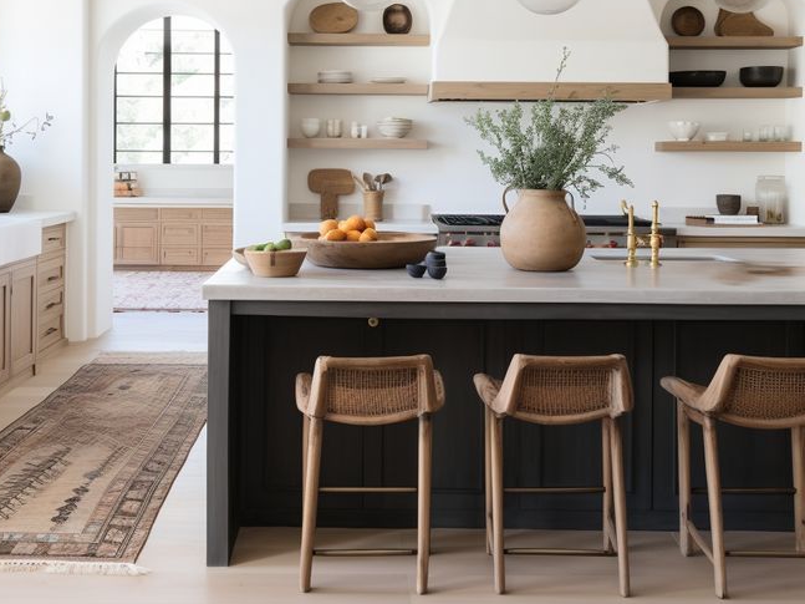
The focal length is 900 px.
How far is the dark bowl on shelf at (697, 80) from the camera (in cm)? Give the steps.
Edges: (669, 78), (725, 78)
Real size ≈ 37.0 cm
Apparent size = 725 - 669 = 56 px
Depth = focal length * real size / apparent size = 900 * 37.0 / 56 = 594.6 cm
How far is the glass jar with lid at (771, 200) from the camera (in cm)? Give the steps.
Edges: (771, 175), (772, 225)
Real size ≈ 32.8 cm
Apparent size = sqrt((772 - 771)^2 + (225 - 175)^2) = 50 px
Depth = focal length * real size / apparent size = 900 * 32.8 / 50 = 590.4 cm
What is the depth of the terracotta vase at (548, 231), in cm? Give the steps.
Edges: (500, 231), (585, 231)
Real size ≈ 28.7 cm
Apparent size = 585 - 500 = 85 px
Depth = focal length * real size / apparent size = 900 * 28.7 / 85 = 303.9 cm
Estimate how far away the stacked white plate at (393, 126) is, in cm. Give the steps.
Edges: (378, 127), (412, 129)
Real size ≈ 22.8 cm
Apparent size = sqrt((412 - 378)^2 + (129 - 127)^2) = 34 px
Depth = focal length * real size / apparent size = 900 * 22.8 / 34 = 603.5 cm
